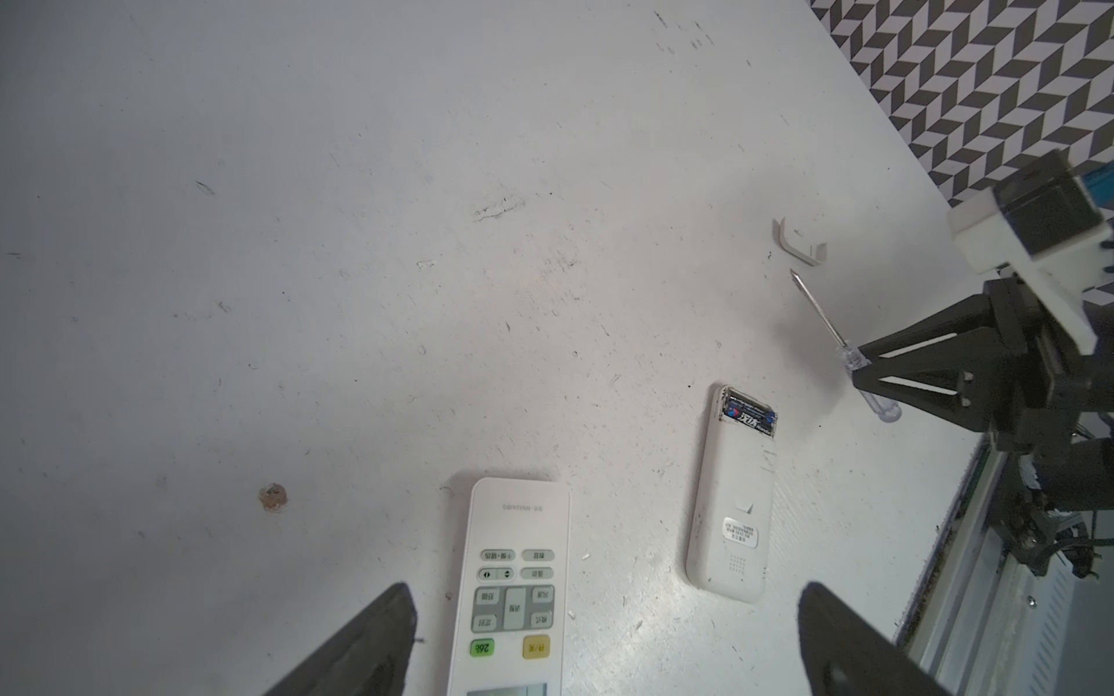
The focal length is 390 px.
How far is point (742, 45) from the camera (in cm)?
46.4
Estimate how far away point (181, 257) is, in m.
0.200
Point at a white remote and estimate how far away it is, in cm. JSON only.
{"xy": [508, 636], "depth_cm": 19.1}
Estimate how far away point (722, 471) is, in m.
0.263
